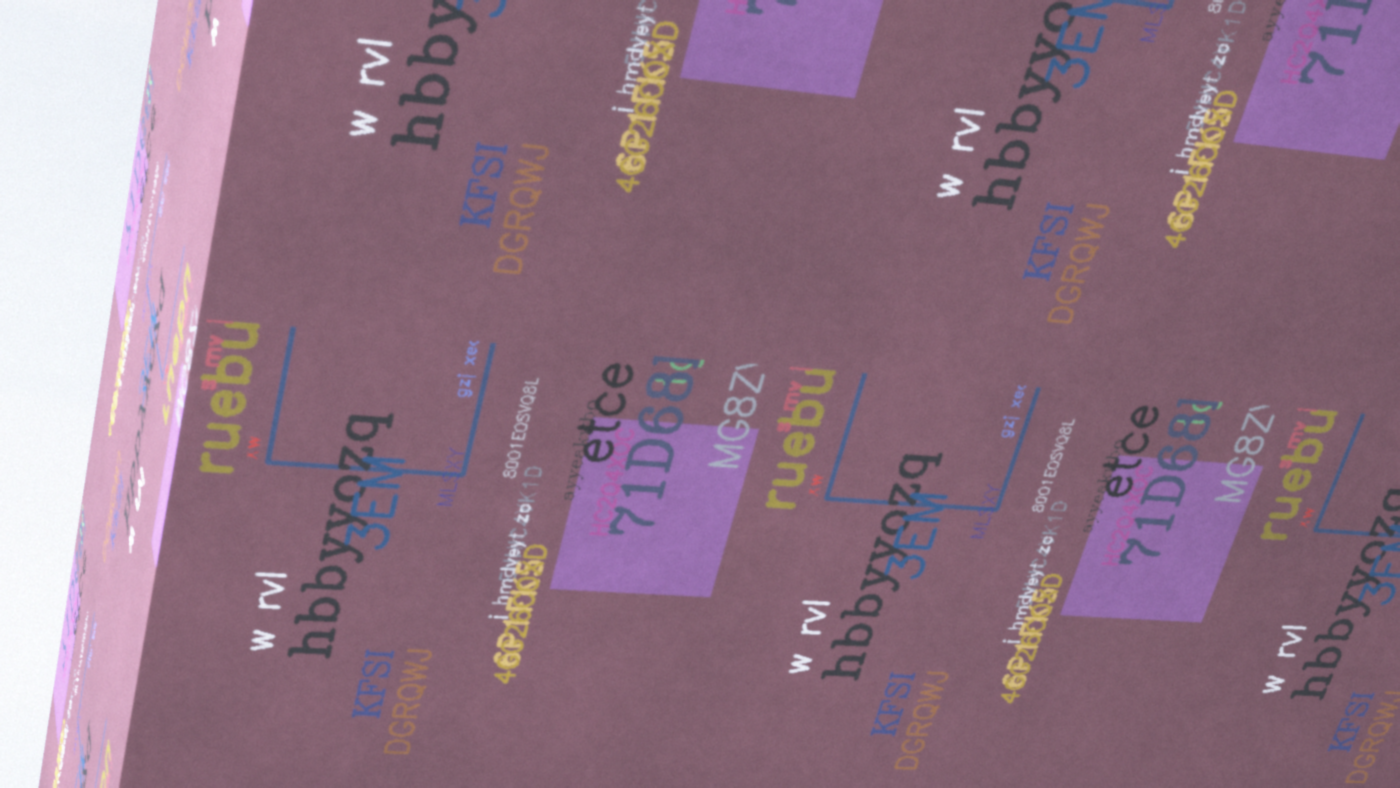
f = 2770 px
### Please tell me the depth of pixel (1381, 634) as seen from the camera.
0.339 metres

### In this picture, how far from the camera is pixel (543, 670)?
0.310 metres

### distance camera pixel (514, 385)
0.289 metres

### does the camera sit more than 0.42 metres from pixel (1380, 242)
no

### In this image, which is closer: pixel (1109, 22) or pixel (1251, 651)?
pixel (1109, 22)

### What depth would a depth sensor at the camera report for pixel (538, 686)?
0.311 metres

